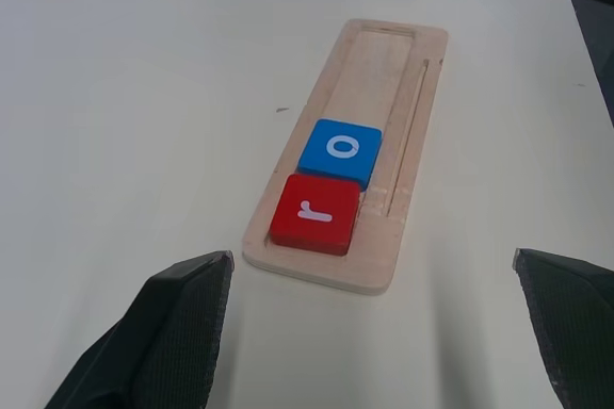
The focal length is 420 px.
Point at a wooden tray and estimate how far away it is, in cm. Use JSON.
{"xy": [377, 81], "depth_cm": 21.7}
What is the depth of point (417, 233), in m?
0.165
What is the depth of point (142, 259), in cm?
15.9
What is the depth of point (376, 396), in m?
0.130
